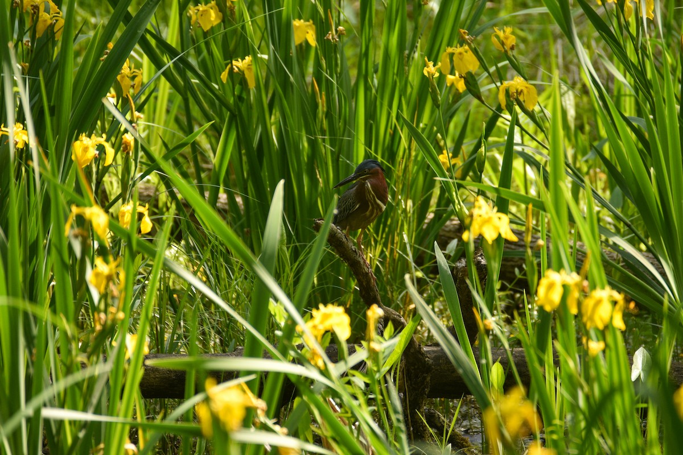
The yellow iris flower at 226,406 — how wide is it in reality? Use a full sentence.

The true width of the yellow iris flower at 226,406 is 0.08 meters.

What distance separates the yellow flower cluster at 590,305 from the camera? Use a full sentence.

From the lens, the yellow flower cluster at 590,305 is about 1.75 meters away.

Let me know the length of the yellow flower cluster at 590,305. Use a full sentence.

The true length of the yellow flower cluster at 590,305, not its pixel size, is 0.17 meters.

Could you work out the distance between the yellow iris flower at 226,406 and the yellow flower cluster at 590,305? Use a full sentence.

The straight-line distance between the yellow iris flower at 226,406 and the yellow flower cluster at 590,305 is 0.64 meters.

